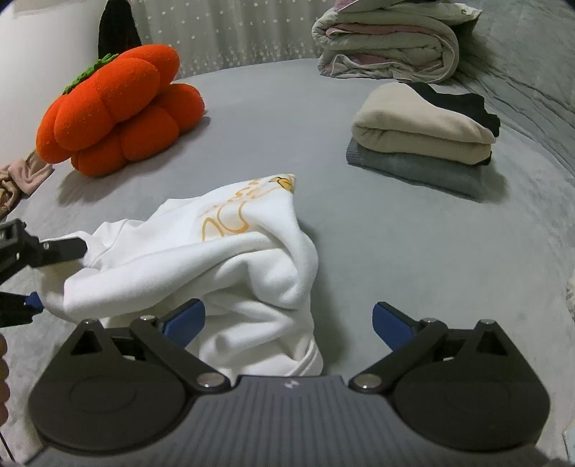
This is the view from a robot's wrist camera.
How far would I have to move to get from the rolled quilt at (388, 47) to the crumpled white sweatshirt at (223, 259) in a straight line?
~34.8 in
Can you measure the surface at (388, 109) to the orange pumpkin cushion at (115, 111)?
~17.4 in
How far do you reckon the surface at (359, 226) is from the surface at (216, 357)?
~7.5 in
